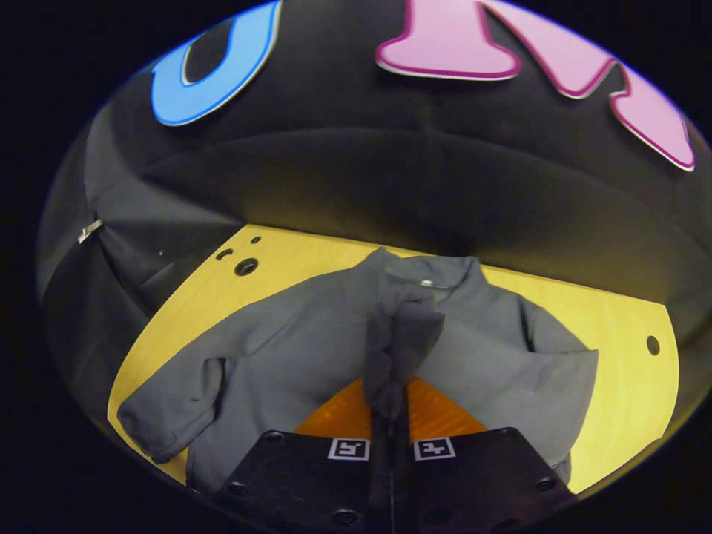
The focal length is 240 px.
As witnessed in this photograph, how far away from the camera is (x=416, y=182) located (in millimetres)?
260

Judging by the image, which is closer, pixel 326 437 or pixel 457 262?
pixel 326 437

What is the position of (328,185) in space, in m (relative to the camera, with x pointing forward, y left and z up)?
(0.316, 0.040, 0.129)

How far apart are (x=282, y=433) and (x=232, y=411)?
0.722ft

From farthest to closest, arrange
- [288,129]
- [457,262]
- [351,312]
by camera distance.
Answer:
1. [457,262]
2. [351,312]
3. [288,129]

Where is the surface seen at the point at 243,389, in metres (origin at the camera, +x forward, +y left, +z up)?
(0.227, 0.139, -0.162)

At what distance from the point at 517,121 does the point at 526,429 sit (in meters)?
0.322

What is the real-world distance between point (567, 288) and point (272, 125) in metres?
0.538

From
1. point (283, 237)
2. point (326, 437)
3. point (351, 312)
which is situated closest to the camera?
point (326, 437)

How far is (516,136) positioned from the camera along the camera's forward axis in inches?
6.06

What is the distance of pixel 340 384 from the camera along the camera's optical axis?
0.233 m

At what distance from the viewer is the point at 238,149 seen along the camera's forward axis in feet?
0.949

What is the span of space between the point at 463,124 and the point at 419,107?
45mm

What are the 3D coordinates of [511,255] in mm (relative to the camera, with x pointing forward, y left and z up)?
(315, -240, 22)

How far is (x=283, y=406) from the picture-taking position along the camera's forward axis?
0.202 m

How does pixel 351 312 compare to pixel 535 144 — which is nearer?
pixel 535 144

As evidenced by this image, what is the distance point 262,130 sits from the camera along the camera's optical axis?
0.807 ft

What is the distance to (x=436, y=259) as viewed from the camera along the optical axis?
371 mm

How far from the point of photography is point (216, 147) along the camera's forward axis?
0.296m

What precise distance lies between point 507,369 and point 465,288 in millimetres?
160

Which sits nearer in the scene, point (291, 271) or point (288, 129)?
point (288, 129)

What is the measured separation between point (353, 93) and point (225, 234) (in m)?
0.544

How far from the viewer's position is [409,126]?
193 millimetres
